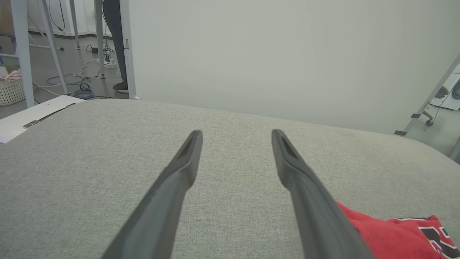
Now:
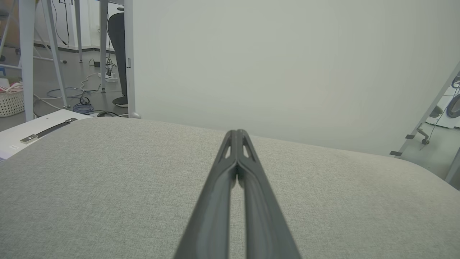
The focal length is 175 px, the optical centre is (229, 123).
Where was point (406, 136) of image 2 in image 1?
[412, 115]
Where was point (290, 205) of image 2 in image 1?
hidden
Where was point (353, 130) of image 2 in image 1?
[358, 109]
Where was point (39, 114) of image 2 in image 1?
[40, 101]
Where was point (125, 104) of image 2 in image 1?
[126, 89]
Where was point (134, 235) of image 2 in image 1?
hidden
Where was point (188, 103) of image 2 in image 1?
[190, 84]
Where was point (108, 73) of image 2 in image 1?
[107, 59]
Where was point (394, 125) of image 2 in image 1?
[401, 103]
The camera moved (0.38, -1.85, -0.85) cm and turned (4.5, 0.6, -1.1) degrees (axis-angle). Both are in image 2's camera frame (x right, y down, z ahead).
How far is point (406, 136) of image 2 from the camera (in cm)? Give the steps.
In image 1: (412, 115)
Lens distortion: too large to triangulate
Depth ≈ 74.3 cm
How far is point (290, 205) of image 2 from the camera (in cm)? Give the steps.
In image 1: hidden, so can't triangulate
Depth ≈ 28.1 cm
